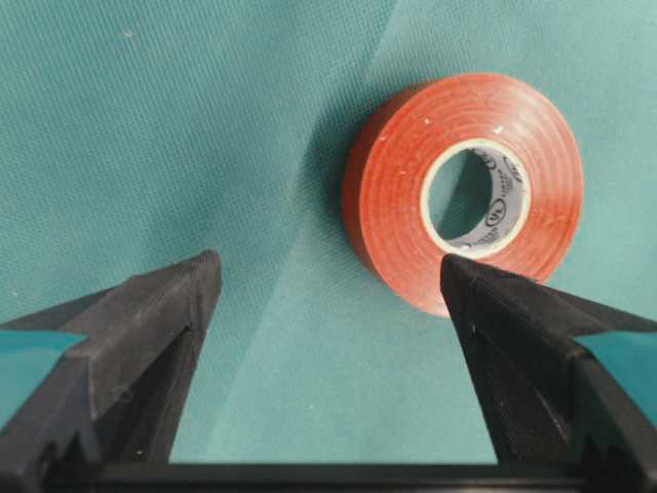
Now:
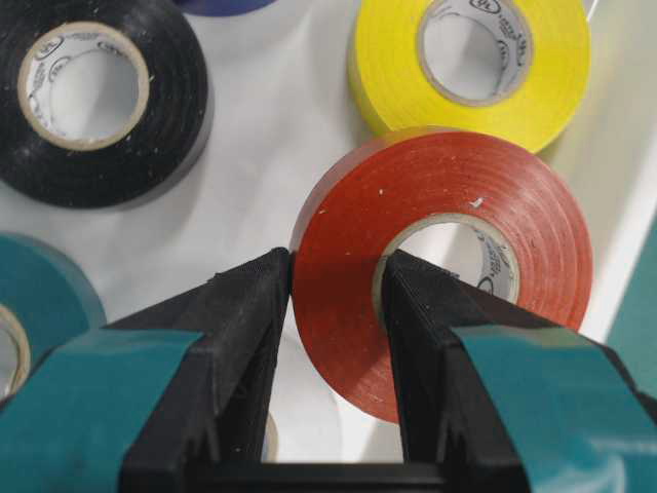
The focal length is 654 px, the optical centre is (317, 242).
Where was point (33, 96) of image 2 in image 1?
out of view
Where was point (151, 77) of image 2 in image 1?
out of view
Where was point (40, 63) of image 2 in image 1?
out of view
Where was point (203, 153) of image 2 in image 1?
out of view
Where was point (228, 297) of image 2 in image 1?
on the gripper
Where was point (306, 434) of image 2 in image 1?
out of view
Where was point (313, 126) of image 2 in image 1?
out of view
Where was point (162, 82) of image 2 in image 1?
out of view
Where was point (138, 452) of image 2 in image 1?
on the gripper
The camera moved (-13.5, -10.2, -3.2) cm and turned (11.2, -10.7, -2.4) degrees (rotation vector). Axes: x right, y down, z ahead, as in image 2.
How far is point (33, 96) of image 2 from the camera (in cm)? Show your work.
Match in image 1: out of view, so can't triangulate
Estimated depth ~ 18.8 cm
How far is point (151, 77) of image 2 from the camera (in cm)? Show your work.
Match in image 1: out of view, so can't triangulate
Estimated depth ~ 18.6 cm
